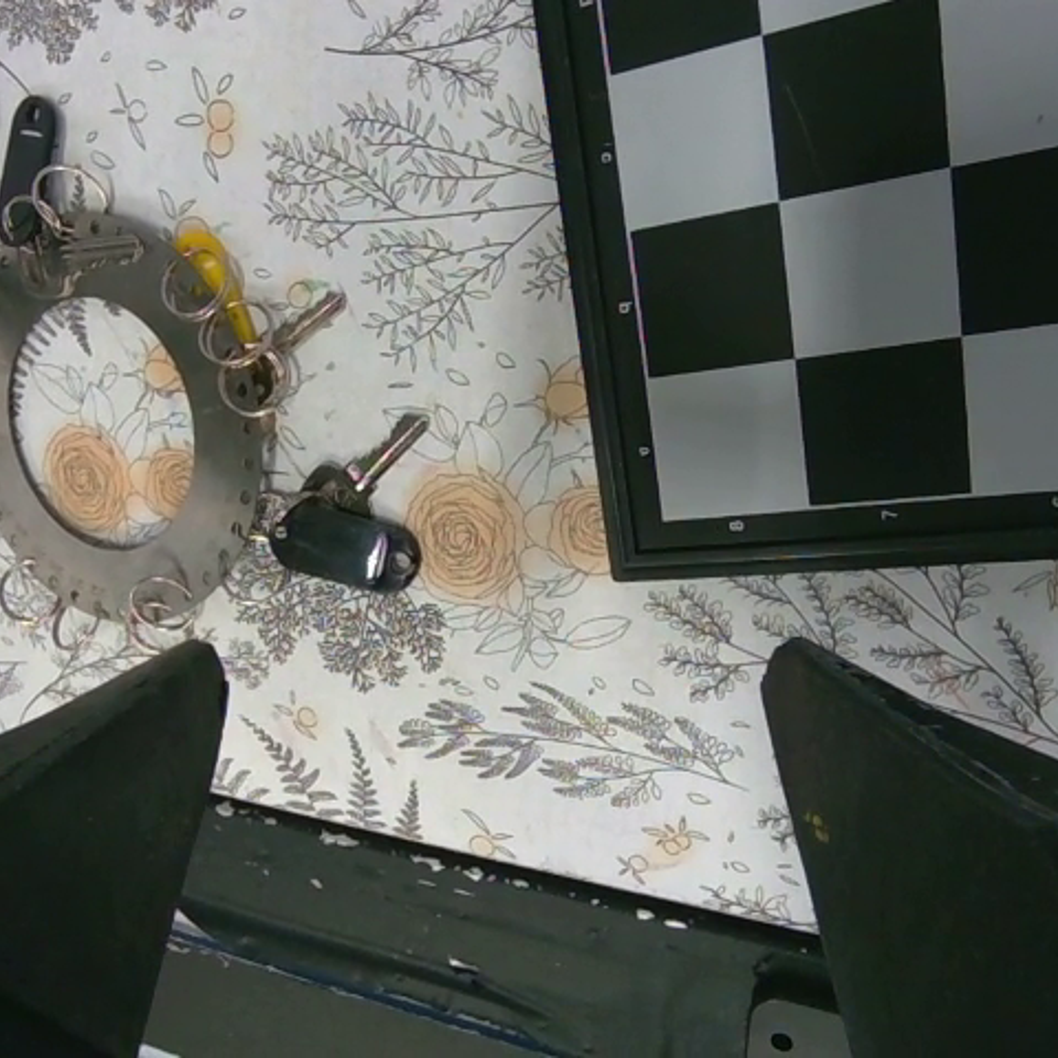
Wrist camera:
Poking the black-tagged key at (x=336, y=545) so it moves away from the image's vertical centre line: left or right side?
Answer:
right
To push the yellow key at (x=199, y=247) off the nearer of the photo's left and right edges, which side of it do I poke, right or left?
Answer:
right
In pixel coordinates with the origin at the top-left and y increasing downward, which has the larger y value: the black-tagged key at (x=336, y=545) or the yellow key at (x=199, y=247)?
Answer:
the black-tagged key
